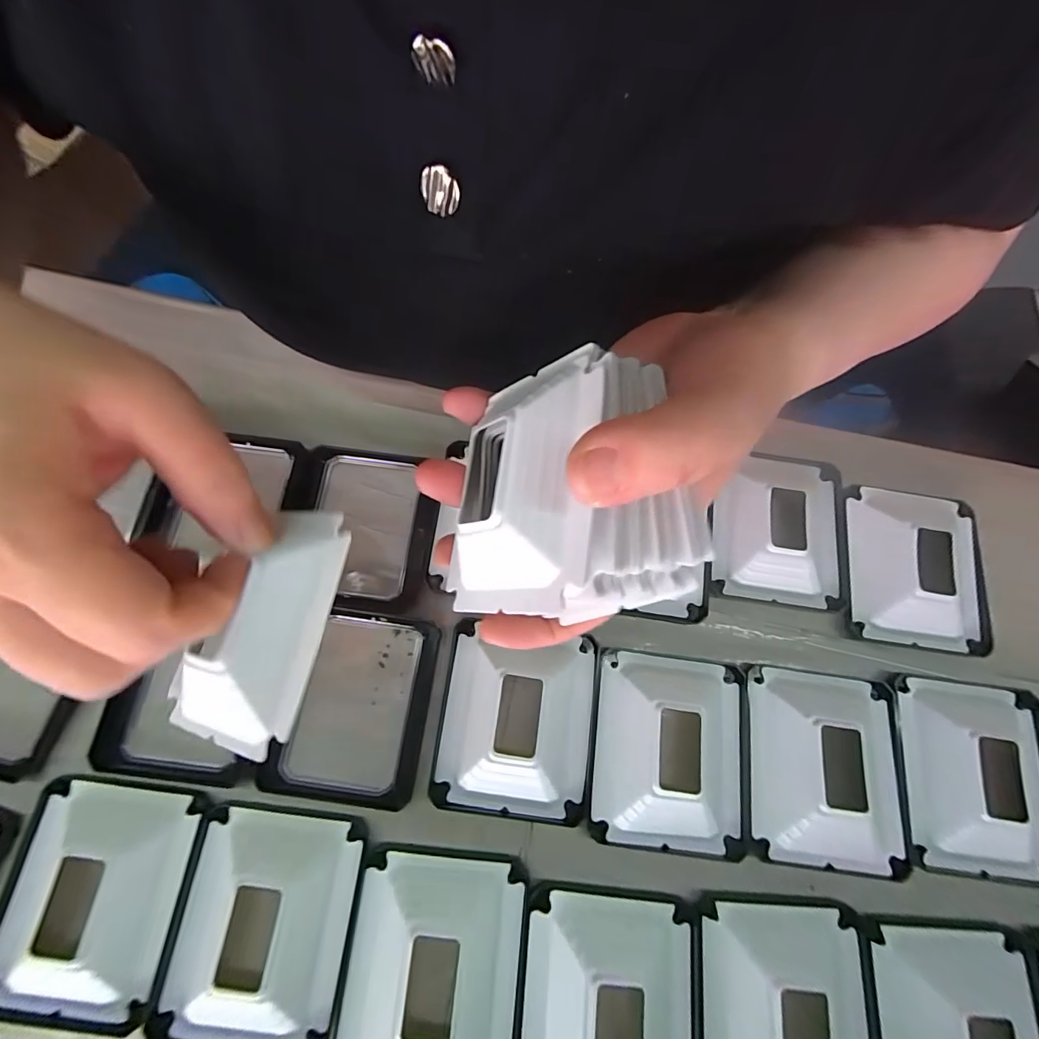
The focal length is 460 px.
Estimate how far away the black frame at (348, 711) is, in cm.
20.9
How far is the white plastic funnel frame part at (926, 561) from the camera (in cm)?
22.8
